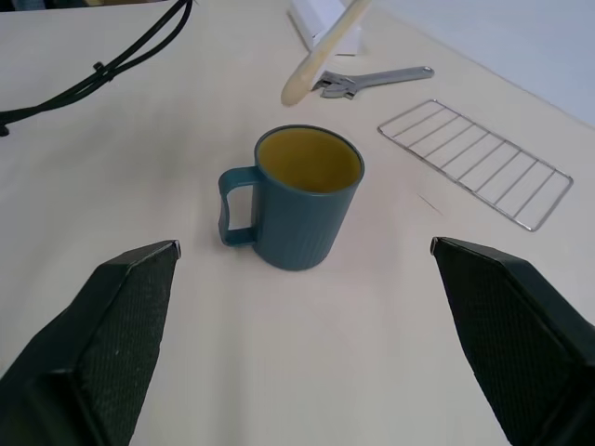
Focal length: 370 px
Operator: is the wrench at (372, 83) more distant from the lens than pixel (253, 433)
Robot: yep
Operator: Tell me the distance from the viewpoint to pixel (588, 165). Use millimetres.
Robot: 485
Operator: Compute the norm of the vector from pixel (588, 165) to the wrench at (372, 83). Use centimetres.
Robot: 31.4
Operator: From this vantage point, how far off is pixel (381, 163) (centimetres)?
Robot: 43.3
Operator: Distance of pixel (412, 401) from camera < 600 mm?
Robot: yep
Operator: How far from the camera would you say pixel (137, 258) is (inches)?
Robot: 3.2
